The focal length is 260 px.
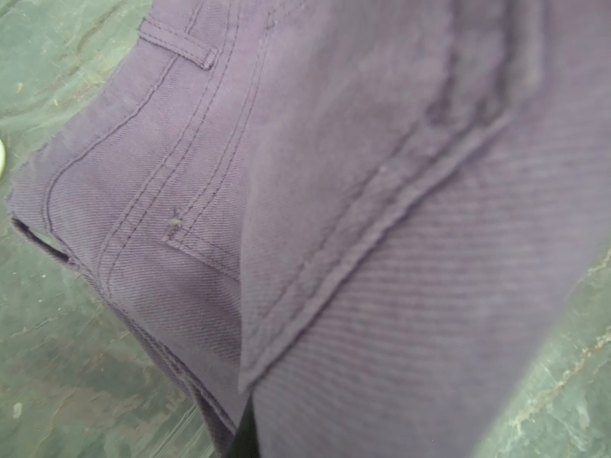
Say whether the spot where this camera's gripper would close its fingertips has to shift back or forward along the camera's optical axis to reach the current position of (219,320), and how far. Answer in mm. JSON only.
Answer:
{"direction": "forward", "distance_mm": 26}

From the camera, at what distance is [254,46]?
15.4 centimetres

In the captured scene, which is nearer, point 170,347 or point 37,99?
point 170,347

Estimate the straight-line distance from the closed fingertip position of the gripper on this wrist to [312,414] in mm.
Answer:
43

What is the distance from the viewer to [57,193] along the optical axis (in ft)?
0.411

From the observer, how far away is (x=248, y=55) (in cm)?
15.3

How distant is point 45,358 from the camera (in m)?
0.149

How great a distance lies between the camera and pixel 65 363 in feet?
0.487

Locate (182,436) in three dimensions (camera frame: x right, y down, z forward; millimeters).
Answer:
(-68, 106, 139)

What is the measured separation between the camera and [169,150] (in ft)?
0.453

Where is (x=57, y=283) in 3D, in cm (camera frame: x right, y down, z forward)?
(-16.0, 3.3, 15.8)

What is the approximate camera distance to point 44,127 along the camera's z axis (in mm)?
180

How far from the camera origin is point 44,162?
0.133 meters

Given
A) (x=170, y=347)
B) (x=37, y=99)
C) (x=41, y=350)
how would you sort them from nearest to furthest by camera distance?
1. (x=170, y=347)
2. (x=41, y=350)
3. (x=37, y=99)

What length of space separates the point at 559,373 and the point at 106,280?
0.777 ft

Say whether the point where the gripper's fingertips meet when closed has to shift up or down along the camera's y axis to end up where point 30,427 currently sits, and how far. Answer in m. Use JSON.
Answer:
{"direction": "down", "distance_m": 0.059}

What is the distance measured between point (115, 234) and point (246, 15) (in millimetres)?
149

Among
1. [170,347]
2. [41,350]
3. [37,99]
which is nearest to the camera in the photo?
[170,347]

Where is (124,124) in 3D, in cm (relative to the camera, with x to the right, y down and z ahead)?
(-10.7, -5.8, 14.4)

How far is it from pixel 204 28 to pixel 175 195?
0.370 ft

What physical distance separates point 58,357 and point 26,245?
75 mm

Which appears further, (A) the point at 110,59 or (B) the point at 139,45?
(A) the point at 110,59

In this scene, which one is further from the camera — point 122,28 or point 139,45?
point 122,28

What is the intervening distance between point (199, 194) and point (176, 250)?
29mm

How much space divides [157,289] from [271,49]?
5.62 inches

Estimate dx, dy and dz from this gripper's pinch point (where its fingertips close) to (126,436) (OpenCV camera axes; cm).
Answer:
(-9.5, 6.0, 4.4)

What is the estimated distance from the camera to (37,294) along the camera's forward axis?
15.7 cm
